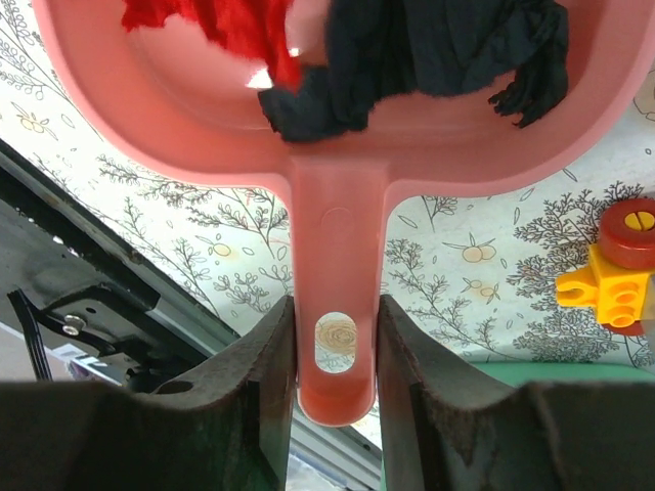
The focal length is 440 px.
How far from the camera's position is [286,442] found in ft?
0.363

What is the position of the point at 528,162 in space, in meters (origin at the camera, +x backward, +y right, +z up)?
(-0.111, 0.051, 0.021)

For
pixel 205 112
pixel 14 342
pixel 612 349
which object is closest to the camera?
pixel 205 112

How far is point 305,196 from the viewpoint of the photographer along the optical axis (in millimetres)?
116

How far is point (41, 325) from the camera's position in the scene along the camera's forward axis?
30.4 cm

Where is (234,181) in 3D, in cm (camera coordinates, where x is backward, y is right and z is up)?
(-11.6, -2.4, 1.7)

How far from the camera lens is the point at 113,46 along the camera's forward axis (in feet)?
0.384

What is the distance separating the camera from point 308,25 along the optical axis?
11.6 centimetres

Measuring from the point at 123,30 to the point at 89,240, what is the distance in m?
0.159

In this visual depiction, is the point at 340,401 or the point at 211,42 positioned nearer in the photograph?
the point at 211,42

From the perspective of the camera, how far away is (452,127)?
0.132 meters

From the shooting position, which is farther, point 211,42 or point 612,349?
point 612,349

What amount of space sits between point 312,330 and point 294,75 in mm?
71

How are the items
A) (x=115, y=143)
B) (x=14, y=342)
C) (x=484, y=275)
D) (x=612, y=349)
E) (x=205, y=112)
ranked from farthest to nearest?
(x=14, y=342) → (x=612, y=349) → (x=484, y=275) → (x=205, y=112) → (x=115, y=143)

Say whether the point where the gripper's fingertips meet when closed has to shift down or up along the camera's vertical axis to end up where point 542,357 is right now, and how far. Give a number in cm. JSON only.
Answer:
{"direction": "down", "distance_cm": 4.8}

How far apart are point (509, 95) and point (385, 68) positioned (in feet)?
0.117

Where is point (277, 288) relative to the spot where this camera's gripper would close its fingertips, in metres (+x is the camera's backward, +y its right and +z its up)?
(-0.097, -0.030, -0.004)

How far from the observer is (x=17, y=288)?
270mm

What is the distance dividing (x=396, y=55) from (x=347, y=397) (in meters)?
0.100

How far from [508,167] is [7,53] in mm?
175

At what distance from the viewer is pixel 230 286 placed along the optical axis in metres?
0.249

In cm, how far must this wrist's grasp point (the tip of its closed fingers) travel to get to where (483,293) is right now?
10.9

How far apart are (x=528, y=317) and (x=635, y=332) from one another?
0.053m

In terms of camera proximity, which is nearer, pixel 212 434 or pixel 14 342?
pixel 212 434

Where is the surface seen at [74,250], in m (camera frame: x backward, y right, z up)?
(-0.242, -0.137, -0.003)

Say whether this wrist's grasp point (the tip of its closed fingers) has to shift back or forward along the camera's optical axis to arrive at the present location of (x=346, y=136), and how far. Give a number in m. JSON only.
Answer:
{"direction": "back", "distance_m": 0.020}

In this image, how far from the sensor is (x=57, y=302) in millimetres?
277
